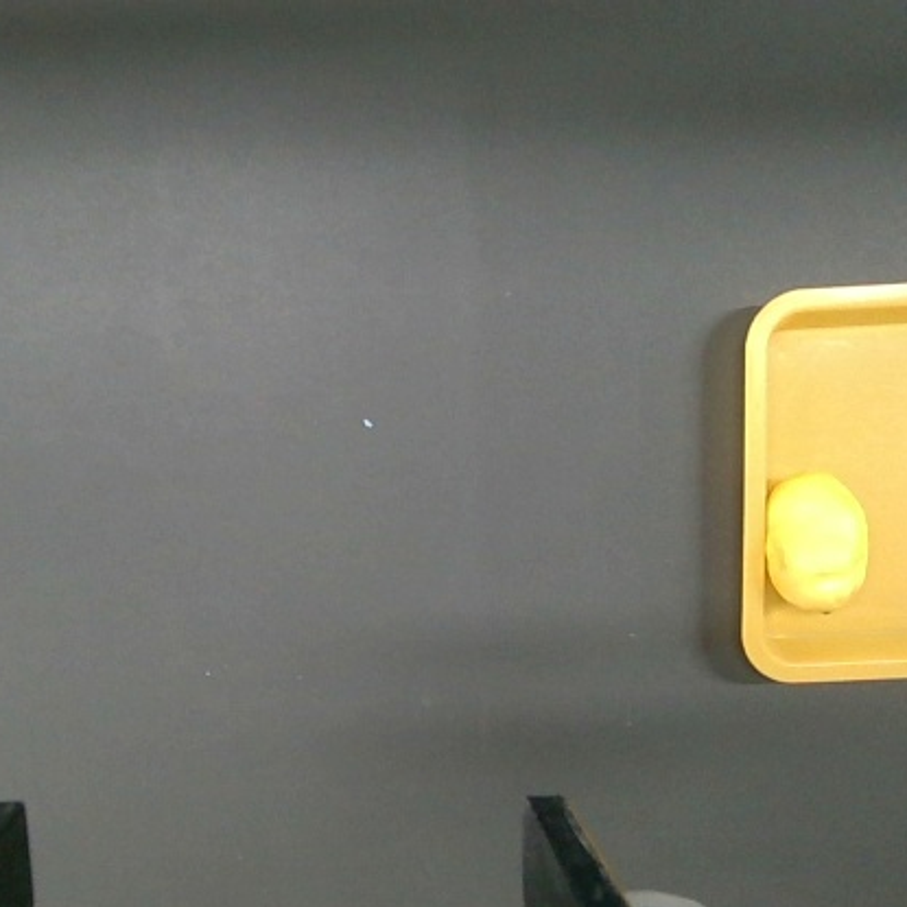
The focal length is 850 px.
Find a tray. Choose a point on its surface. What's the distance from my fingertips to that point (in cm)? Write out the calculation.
Where the fingertips would meet: at (279, 854), depth ≈ 16.4 cm
Tray: at (886, 387), depth ≈ 57.4 cm
Forward = object depth - fingertip depth = 57.4 - 16.4 = 41.0 cm
Right of the fingertips ≈ 38.9 cm
Down from the fingertips ≈ -16.2 cm
Straight-line distance = √(forward² + right² + down²) = √(41.0² + 38.9² + (-16.2)²) = 58.8 cm
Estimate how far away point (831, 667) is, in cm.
58.2
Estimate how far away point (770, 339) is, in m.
0.574
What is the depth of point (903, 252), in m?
0.564
